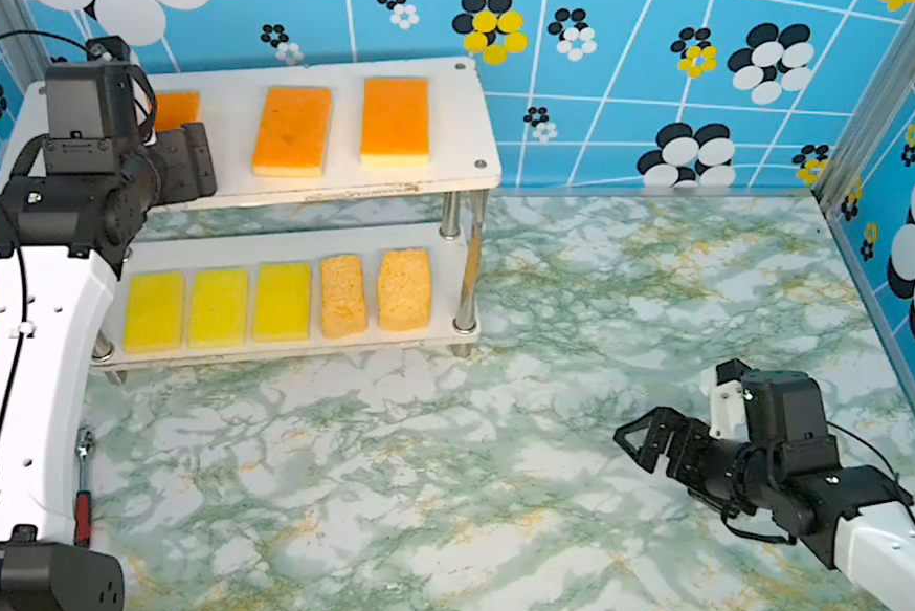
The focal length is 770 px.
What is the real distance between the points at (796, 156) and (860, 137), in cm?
9.4
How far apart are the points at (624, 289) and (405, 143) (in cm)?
48.8
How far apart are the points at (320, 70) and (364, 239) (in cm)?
28.0
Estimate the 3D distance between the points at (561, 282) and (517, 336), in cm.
12.0
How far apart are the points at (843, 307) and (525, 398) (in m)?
0.484
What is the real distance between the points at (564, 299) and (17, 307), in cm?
78.0
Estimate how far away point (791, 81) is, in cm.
111.0
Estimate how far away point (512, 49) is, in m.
1.084
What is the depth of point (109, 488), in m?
0.929
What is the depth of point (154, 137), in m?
0.672
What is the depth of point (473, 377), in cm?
102.3
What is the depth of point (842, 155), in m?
1.179
